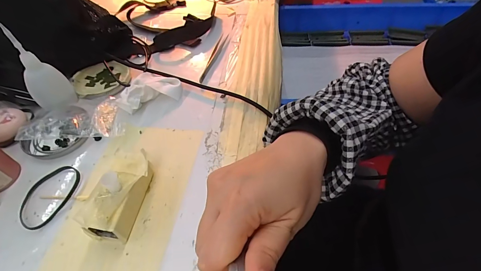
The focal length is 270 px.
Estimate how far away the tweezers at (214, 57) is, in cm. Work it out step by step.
Edge pixels: (227, 34), (201, 83)
True size across the line of sight ≈ 8.7 cm
Size in pixels = √((227 - 201)² + (83 - 34)²) = 55 px
Depth = focal length · true size / size in pixels = 270 · 8.7 / 55 = 42.7 cm
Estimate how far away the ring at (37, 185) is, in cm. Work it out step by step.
Edge pixels: (74, 167), (22, 225)
True size across the line of sight ≈ 8.3 cm
Size in pixels = √((74 - 22)² + (225 - 167)²) = 78 px
Depth = focal length · true size / size in pixels = 270 · 8.3 / 78 = 28.7 cm
